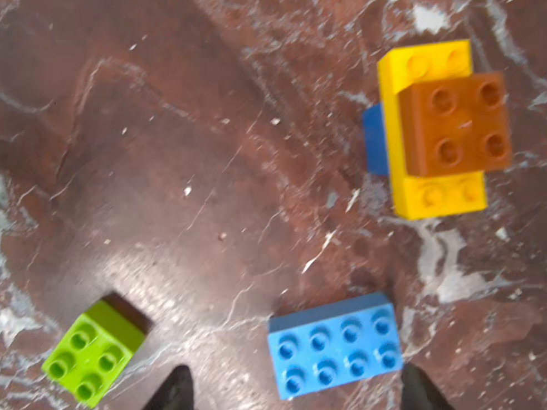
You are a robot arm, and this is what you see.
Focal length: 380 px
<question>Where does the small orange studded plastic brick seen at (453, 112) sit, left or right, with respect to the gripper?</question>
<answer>right</answer>
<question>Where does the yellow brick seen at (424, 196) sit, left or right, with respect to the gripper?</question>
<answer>right</answer>
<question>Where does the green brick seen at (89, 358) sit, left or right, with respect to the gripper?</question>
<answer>left</answer>
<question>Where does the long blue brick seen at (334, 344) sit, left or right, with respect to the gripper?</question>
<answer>right</answer>
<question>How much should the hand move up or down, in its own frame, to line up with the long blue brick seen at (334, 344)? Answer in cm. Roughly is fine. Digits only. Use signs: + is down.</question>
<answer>7</answer>
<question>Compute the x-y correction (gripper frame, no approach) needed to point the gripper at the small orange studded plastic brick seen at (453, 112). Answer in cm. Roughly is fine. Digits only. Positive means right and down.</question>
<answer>[5, -5]</answer>
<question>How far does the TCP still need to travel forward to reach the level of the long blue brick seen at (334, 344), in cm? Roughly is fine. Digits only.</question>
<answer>7</answer>
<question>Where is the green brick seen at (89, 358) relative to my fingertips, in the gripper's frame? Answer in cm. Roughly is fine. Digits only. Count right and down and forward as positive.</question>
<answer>[-10, 7, 6]</answer>
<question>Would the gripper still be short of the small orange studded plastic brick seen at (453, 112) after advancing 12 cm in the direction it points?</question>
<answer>no</answer>
